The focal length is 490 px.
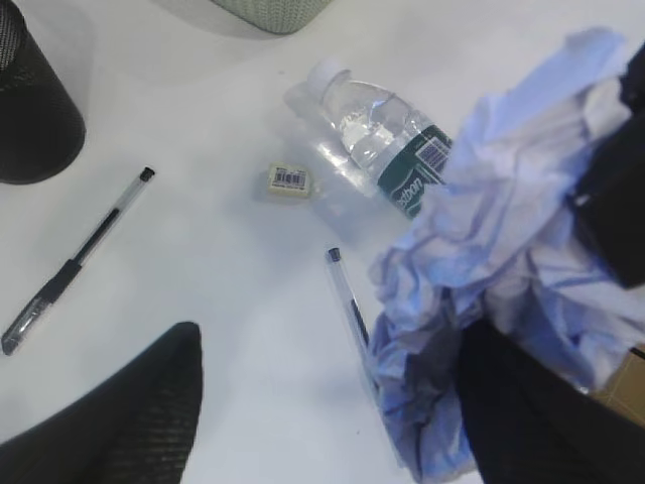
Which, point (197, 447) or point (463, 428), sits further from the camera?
point (197, 447)

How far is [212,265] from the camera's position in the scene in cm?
34.9

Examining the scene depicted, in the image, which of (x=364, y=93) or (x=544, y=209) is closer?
(x=544, y=209)

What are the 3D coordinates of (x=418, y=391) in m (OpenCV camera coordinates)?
(0.022, 0.038, 0.114)

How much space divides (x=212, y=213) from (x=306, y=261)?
7.8 cm

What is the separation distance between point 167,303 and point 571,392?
11.51 inches

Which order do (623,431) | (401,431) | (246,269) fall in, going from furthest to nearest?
(246,269)
(401,431)
(623,431)

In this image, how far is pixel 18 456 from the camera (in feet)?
0.220

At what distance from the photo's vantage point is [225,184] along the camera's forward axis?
372mm

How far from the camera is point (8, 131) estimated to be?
0.301 m

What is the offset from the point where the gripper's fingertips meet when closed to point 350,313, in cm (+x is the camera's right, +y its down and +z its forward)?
(1.7, 3.0, 22.8)

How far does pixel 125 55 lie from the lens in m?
0.401

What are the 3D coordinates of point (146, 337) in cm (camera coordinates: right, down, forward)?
(-11.6, 7.3, 32.7)

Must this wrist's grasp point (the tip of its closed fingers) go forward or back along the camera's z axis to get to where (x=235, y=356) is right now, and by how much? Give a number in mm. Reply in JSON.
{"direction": "forward", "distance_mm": 209}

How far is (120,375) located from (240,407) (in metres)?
0.244

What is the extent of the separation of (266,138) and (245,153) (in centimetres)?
2.1

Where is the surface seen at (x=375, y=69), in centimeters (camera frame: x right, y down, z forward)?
(4.5, -13.4, 42.5)

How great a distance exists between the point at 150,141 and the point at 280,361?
191 mm

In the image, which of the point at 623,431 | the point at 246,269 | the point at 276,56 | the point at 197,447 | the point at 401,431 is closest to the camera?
the point at 623,431

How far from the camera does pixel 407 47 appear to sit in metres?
0.436

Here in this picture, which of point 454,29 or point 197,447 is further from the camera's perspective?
point 454,29

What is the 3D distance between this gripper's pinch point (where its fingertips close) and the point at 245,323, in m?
0.226

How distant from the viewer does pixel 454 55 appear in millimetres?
439

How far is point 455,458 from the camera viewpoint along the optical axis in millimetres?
109

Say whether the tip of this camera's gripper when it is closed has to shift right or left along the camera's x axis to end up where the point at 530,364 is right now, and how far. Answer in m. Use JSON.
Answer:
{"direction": "right", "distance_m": 0.037}

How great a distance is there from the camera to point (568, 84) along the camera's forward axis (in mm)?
79

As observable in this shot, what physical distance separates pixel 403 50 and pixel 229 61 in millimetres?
150
